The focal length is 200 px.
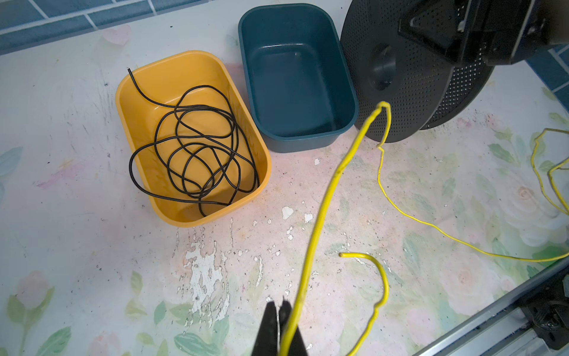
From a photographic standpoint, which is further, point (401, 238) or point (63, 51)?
point (63, 51)

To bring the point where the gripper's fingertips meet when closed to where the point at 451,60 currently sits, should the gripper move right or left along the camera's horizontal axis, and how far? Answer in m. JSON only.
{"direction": "right", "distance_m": 0.145}

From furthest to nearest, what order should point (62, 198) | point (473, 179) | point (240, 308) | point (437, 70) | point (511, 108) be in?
point (511, 108), point (473, 179), point (62, 198), point (240, 308), point (437, 70)

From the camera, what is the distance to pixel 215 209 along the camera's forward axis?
0.32 m

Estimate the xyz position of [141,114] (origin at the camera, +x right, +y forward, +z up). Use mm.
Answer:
(-222, 327, 123)

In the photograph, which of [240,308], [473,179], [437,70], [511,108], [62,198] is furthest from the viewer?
[511,108]

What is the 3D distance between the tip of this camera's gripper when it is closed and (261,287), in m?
0.22

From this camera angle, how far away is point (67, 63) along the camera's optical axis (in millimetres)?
373

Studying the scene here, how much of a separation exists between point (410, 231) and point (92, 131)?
22.11 inches

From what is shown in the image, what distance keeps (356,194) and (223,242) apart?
0.23m

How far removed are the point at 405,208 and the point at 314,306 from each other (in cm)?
21.6

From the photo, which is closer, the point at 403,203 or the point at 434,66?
the point at 434,66

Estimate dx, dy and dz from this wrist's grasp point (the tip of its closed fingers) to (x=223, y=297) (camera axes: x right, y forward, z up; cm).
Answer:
(-7.6, 19.7, -8.9)

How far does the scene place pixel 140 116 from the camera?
325 millimetres

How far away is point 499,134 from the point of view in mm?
390

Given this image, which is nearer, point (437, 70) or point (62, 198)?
point (437, 70)

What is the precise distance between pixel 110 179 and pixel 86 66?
224 mm

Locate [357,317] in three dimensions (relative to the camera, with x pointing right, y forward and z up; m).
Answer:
(0.120, 0.295, -0.169)

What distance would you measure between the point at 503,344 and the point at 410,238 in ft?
0.62

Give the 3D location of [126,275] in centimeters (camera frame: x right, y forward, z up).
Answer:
(-21.9, 29.1, -11.0)

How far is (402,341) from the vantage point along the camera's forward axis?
0.29m

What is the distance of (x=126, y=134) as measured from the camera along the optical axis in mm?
271

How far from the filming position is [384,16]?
0.25 metres

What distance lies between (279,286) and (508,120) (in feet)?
1.78

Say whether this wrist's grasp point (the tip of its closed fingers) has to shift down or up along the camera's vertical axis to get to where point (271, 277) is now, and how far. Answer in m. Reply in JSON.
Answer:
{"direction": "down", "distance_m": 0.066}

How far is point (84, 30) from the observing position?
415mm

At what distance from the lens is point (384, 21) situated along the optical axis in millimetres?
253
